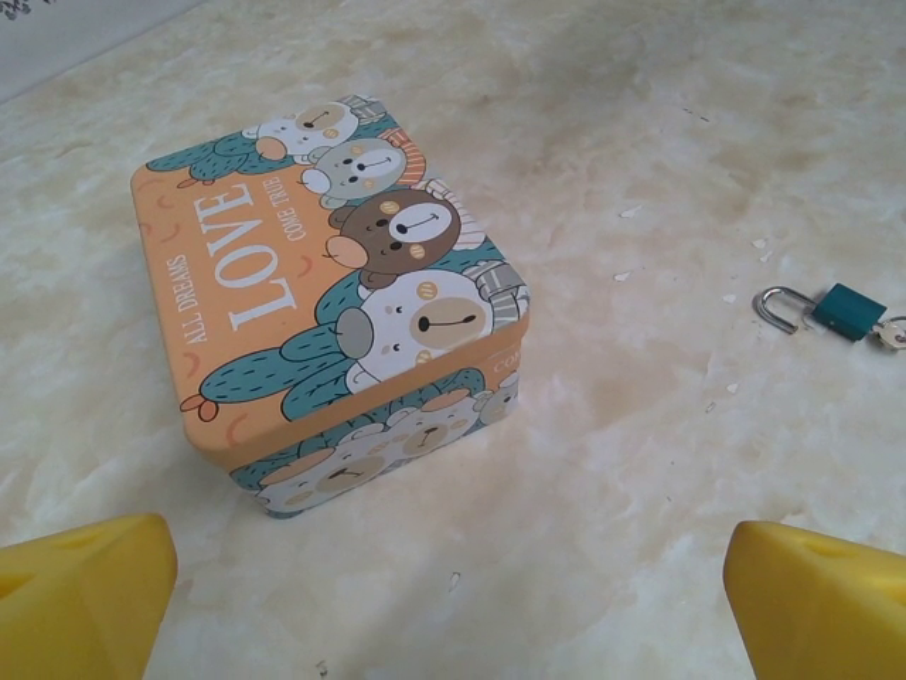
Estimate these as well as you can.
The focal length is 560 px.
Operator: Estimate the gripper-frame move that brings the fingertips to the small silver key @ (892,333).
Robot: 21.3 cm to the right, 3.9 cm down, 17.2 cm forward.
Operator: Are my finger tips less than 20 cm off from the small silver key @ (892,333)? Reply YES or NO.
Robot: NO.
